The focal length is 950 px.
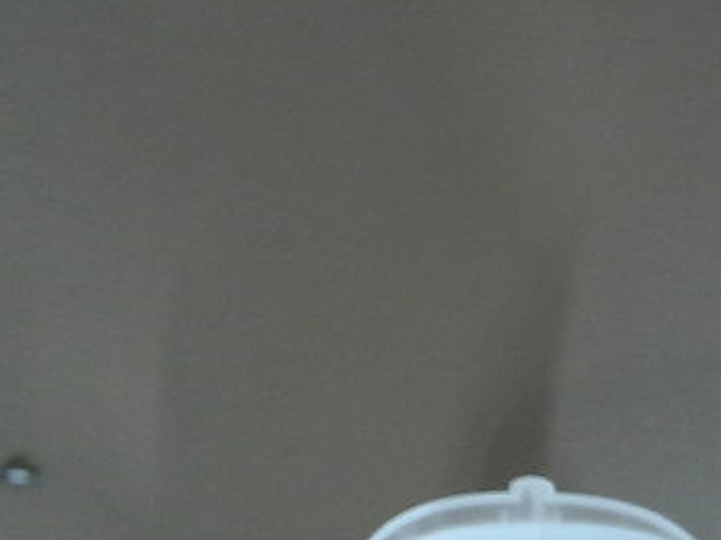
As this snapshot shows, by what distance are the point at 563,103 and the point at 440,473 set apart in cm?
6.7

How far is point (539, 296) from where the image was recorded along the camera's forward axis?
157 millimetres

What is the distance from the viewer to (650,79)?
5.80 inches

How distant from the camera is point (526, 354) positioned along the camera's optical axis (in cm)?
16.0

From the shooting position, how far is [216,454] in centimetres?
16.5

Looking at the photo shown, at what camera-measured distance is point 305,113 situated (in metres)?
0.149

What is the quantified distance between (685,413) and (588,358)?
0.021 meters

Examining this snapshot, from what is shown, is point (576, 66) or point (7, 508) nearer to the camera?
point (576, 66)

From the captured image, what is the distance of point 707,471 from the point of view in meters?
0.166

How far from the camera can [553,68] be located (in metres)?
0.147

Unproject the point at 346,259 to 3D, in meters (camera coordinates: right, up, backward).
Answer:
(-0.002, 0.002, -0.156)

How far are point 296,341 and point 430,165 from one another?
3.7 centimetres

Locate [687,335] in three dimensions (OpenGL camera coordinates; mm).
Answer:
(56, -11, -159)

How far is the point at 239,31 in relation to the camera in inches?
5.78

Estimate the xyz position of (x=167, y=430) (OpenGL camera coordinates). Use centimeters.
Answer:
(-3.2, -2.7, -16.4)

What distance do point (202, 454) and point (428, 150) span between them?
6.5 centimetres

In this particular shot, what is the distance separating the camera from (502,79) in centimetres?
14.8

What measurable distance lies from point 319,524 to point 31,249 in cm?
6.7

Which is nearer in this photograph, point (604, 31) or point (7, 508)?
point (604, 31)
